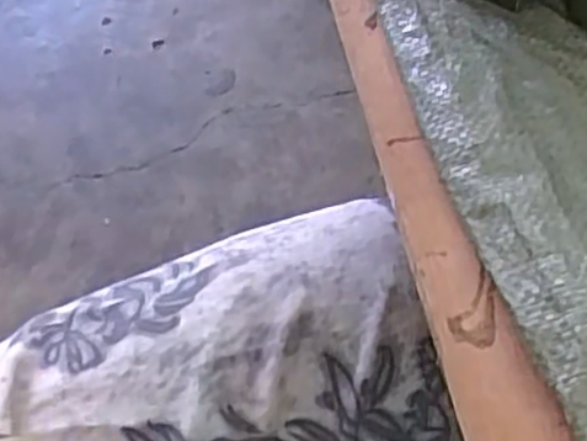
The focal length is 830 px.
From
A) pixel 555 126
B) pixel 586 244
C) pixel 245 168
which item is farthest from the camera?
pixel 245 168

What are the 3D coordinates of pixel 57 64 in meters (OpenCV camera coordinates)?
(-0.367, -0.244, 1.324)

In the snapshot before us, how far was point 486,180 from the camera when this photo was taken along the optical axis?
0.978 ft

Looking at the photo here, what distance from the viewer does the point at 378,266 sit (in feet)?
1.433

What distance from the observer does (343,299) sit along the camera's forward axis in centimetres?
42.9

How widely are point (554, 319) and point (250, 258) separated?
0.707ft

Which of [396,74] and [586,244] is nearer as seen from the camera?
[586,244]

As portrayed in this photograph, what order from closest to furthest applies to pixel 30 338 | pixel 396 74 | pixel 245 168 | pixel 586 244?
pixel 586 244 < pixel 396 74 < pixel 30 338 < pixel 245 168

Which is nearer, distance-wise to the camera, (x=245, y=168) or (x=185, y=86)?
(x=245, y=168)

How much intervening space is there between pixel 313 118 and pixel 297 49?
5.18 inches

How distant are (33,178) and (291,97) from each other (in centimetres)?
38.0

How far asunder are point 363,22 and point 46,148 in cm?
95.6

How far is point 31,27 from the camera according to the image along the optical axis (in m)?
1.379

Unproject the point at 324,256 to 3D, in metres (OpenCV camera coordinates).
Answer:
(0.017, 0.019, 0.443)

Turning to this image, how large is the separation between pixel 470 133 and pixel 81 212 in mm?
927

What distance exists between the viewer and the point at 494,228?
29.0 cm

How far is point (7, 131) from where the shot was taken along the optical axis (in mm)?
1260

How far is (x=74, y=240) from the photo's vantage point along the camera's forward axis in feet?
3.742

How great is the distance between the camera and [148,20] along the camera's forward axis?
52.72 inches

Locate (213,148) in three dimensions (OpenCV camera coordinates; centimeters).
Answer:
(-11.2, -10.3, 118.8)

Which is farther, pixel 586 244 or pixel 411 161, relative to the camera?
pixel 411 161

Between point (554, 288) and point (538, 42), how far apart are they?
0.115 m

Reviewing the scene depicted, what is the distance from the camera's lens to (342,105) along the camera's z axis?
1.206 m
